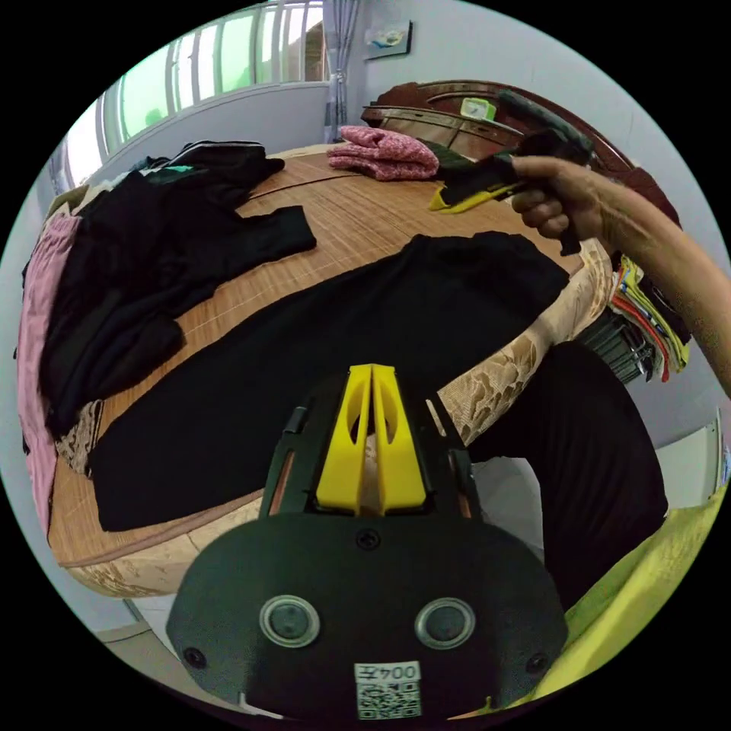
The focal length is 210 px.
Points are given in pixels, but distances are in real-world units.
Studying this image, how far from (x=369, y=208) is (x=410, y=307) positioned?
1.482 ft

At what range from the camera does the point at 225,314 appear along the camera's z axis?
349 millimetres

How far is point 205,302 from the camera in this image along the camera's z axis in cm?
36.3

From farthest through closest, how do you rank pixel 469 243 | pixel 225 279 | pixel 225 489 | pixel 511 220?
pixel 511 220
pixel 469 243
pixel 225 279
pixel 225 489

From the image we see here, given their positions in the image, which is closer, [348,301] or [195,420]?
[195,420]

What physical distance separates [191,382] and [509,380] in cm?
52.9

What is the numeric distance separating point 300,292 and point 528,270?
569 millimetres

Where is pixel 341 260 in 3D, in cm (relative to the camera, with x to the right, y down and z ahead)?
(-5.6, -23.9, 42.1)

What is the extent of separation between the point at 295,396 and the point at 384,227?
0.49m

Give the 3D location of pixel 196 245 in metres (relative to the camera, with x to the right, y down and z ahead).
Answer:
(-0.423, -0.312, 0.372)

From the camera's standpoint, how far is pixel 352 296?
1.152 feet

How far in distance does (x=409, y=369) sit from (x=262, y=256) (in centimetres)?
40.2

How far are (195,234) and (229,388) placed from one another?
0.44 m

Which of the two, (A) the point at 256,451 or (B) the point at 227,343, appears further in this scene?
(B) the point at 227,343

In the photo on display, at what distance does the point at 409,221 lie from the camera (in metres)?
0.52

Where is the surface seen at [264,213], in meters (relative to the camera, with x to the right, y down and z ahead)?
(-0.338, -0.517, 0.540)

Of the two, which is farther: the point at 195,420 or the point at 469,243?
the point at 469,243

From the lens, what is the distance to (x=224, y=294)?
0.37 m

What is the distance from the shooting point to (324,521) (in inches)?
1.95

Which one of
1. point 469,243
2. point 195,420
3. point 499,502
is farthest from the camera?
point 499,502

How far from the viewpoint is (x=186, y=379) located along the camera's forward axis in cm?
27.6

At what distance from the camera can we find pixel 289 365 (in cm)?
29.4

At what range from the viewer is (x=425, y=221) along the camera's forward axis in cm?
53.2
